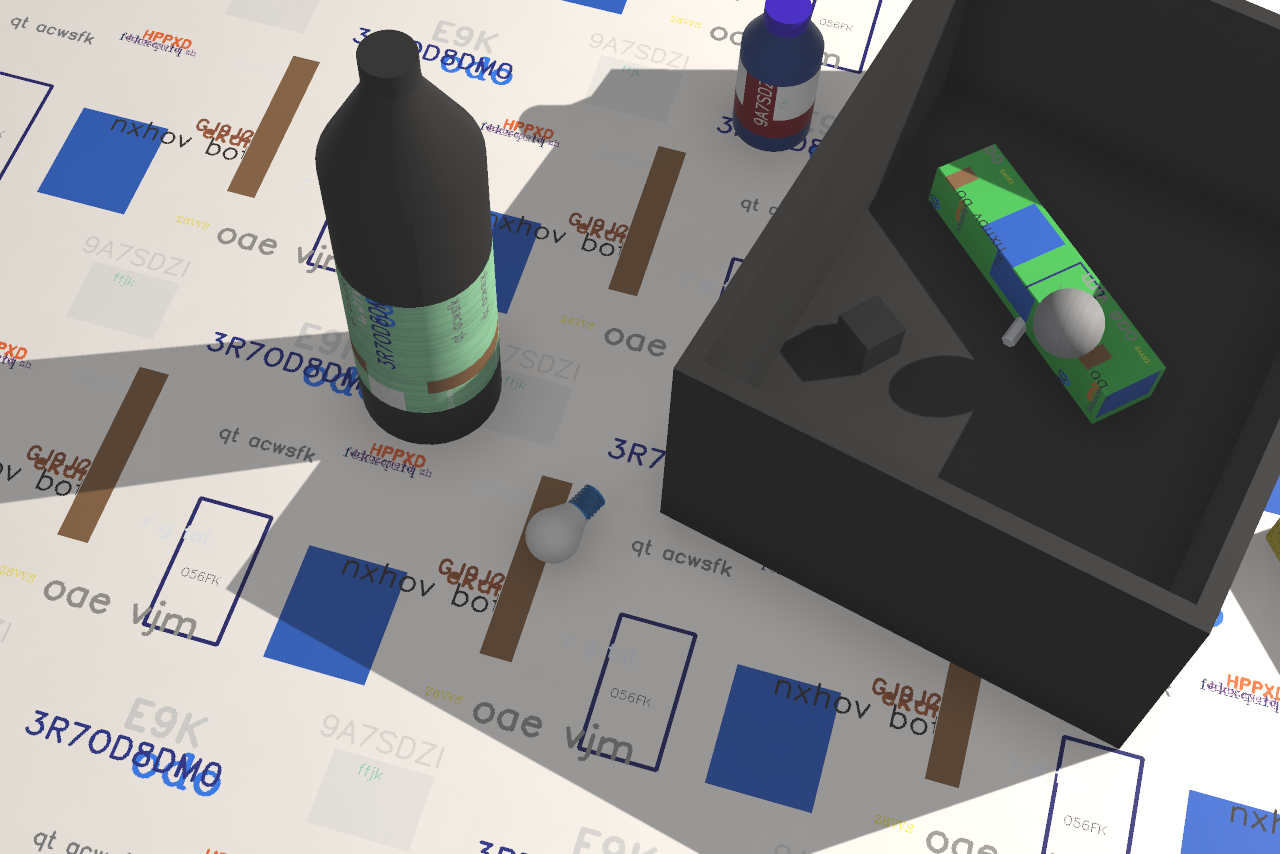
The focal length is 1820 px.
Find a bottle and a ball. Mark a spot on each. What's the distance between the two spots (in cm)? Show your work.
Bottle: at (412, 246), depth ≈ 93.6 cm
Ball: at (1068, 323), depth ≈ 108.7 cm
Offset across the image ≈ 37.4 cm
Depth offset = 108.7 - 93.6 = 15.1 cm
Total distance = √(offset across the image² + depth offset²) = √(37.4² + 15.1²) = 40.3 cm
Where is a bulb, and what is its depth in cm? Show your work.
Pixel: (562, 526)
Edges: (534, 555), (597, 491)
Size in the image = √((597 - 534)² + (555 - 491)²) = 90 px
Physical size ≈ 5.5 cm
Distance from the camera = focal length · physical size / size in the image = 1820 · 5.5 / 90 = 111.2 cm
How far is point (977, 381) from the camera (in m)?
1.153
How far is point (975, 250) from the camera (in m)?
1.187
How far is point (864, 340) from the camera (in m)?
1.129
